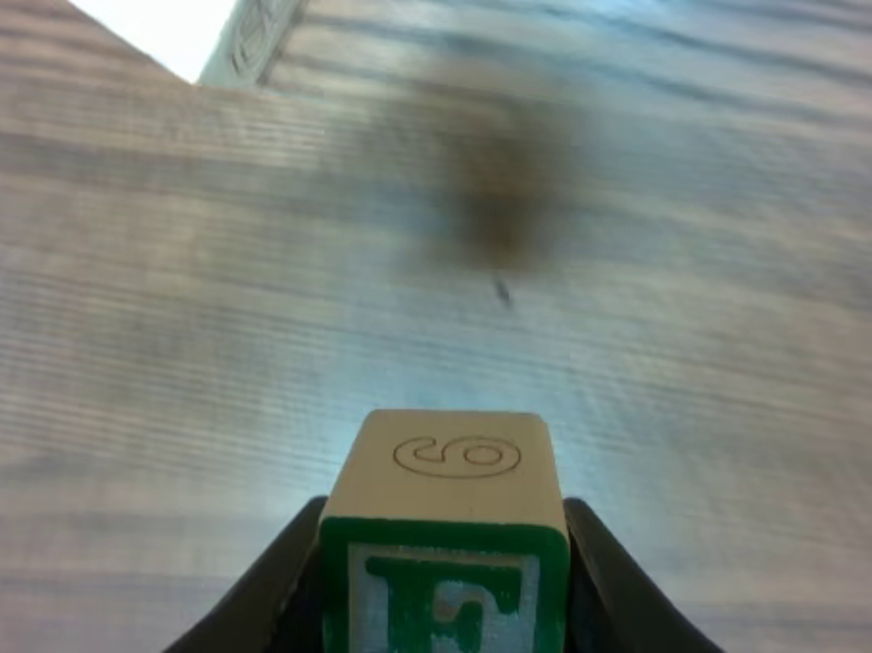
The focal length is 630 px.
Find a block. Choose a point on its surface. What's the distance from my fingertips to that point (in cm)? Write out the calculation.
Where the fingertips would meet: pixel (441, 533), depth: about 9.5 cm
Block: pixel (444, 550), depth: about 7.3 cm
Forward = object depth - fingertip depth = 7.3 - 9.5 = -2.2 cm
Right of the fingertips: about 0.0 cm
Down from the fingertips: about -0.6 cm
Distance = sqrt(forward^2 + right^2 + down^2) = sqrt((-2.2)^2 + 0.0^2 + (-0.6)^2) = 2.3 cm
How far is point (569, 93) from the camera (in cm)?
13.9
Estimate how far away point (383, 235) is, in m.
0.153
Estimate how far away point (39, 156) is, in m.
0.156
